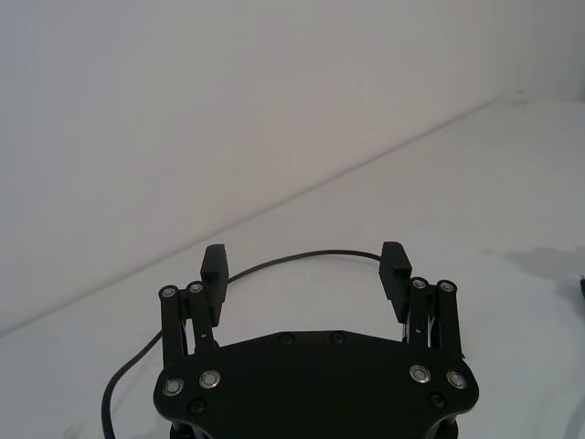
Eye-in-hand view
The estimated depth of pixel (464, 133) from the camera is 24.6 inches.
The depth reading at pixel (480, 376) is 9.6 inches.
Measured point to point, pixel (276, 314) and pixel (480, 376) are 6.6 inches apart.
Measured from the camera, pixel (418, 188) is 19.0 inches away.
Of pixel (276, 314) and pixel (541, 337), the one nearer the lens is pixel (541, 337).
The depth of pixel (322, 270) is 14.6 inches.
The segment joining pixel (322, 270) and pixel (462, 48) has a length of 20.7 inches.
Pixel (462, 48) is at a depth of 25.1 inches.
